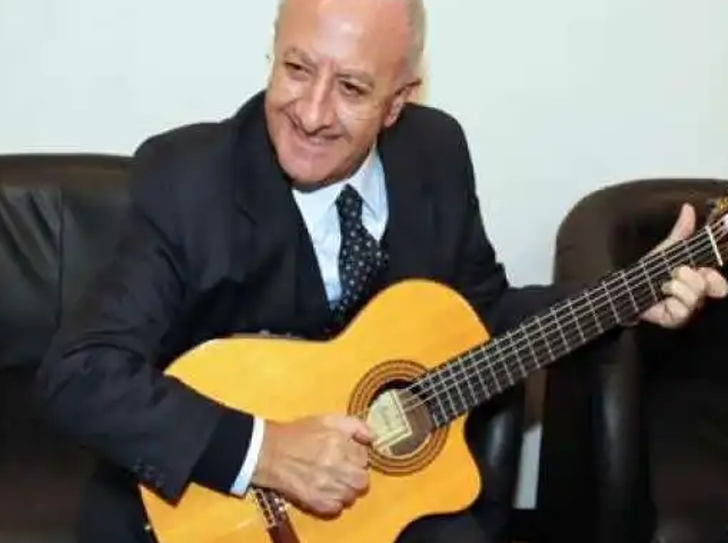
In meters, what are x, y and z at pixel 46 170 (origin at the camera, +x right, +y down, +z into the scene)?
(-0.57, -0.18, 2.54)

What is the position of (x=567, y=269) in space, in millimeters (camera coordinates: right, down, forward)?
(332, -3, 2322)

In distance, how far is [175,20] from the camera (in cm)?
258

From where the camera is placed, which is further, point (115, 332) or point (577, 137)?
point (577, 137)

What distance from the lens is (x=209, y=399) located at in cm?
184

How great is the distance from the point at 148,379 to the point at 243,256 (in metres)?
0.23

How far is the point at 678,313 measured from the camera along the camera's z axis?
204 cm

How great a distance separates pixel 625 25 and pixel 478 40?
0.90ft

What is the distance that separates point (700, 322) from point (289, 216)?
3.37 ft

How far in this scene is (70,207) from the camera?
253 centimetres

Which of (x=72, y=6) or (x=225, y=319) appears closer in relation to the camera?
(x=225, y=319)

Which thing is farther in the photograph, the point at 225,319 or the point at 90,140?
the point at 90,140

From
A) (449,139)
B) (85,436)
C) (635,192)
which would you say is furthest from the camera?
(635,192)

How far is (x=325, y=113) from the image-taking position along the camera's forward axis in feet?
6.16

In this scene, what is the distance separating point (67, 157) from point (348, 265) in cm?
76

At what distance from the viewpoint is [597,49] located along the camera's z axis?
105 inches

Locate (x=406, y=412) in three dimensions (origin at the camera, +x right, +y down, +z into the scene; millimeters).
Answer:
(60, 196, 1966)

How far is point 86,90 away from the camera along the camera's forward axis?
2618 millimetres

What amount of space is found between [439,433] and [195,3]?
3.29 feet

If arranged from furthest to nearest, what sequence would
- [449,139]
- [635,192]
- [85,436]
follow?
[635,192], [449,139], [85,436]

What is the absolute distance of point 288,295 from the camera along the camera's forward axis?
78.3 inches

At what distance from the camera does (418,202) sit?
2.10m

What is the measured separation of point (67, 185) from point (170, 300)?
0.70 m
